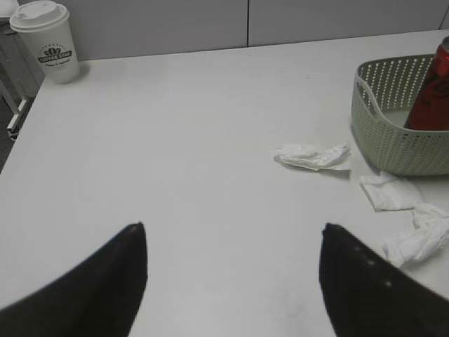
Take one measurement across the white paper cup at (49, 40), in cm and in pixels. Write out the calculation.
Real size ≈ 7.7 cm
Edges: (31, 54), (69, 27)
Size in pixels = √((69 - 31)² + (54 - 27)²) = 47 px
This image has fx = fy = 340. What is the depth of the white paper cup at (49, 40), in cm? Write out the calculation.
Distance from the camera = focal length · real size / size in pixels = 340 · 7.7 / 47 = 55.7 cm
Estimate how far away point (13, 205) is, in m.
0.436
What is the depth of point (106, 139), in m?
0.519
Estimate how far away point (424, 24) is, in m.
0.730
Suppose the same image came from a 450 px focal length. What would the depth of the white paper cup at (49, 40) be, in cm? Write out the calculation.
Distance from the camera = focal length · real size / size in pixels = 450 · 7.7 / 47 = 73.7 cm
